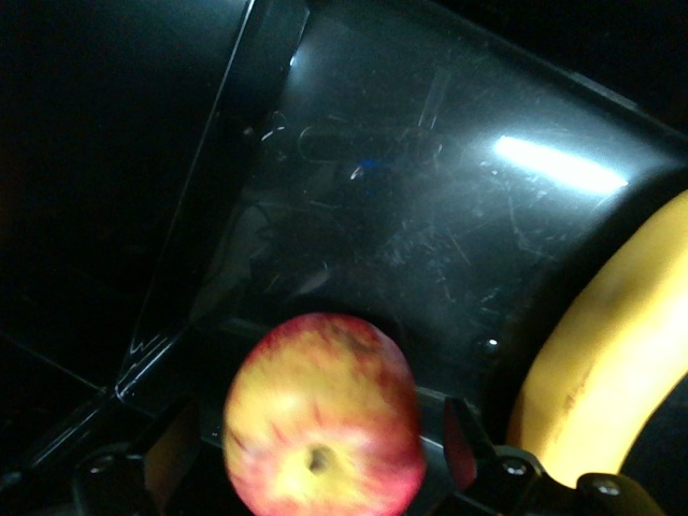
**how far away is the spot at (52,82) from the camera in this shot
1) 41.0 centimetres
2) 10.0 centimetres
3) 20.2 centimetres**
2)

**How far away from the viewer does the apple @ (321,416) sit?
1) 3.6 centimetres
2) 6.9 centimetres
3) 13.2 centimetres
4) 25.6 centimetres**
3)

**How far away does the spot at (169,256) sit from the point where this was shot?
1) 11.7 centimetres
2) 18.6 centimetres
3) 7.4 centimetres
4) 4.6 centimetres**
2)

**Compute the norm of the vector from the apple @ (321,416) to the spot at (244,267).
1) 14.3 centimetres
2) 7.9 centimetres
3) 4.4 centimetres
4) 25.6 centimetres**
2)

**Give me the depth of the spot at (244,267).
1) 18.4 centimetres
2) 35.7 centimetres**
1)

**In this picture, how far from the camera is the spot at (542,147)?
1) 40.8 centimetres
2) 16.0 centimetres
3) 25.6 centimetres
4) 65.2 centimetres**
2)

